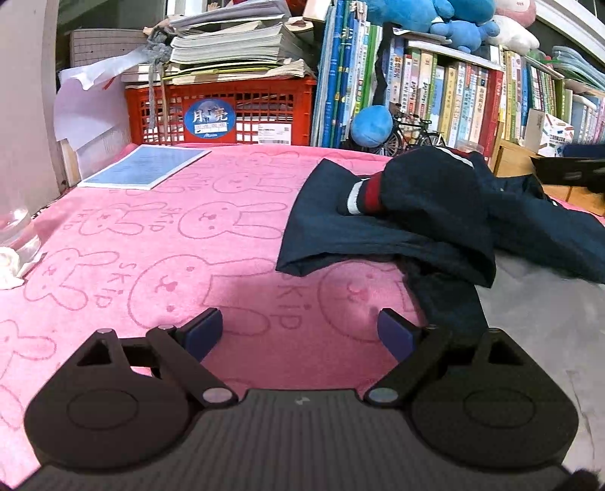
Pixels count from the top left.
Between the pink rabbit-print towel at (x=151, y=246) and the red crate at (x=219, y=113), which is nearer the lens?
A: the red crate
B: the pink rabbit-print towel
B
the camera and the model bicycle at (x=412, y=136) more than 30in apart?
A: No
B: Yes
A
Could you estimate how far the bookshelf at (x=454, y=91) is from the camera?
A: 16.8in
B: 8.9in
C: 60.2in
D: 31.9in
A
From the camera, how far is pixel (x=519, y=139)?
A: 28.7in
B: 7.0in
C: 17.9in
D: 11.2in
C
Distance of pixel (x=529, y=256) from the lens?
A: 4.9in
B: 8.3in
B
how much further is pixel (x=244, y=165) than pixel (x=516, y=354) from the cam
A: 27.1in
B: 13.1in
B
Find the depth of pixel (x=406, y=371).
A: 3.9in
B: 2.7in
C: 5.7in
B
Pixel (x=529, y=256) to the red crate at (x=219, y=113), how far?
A: 19.7in
B: 40.4in
C: 4.7in
D: 9.7in
A
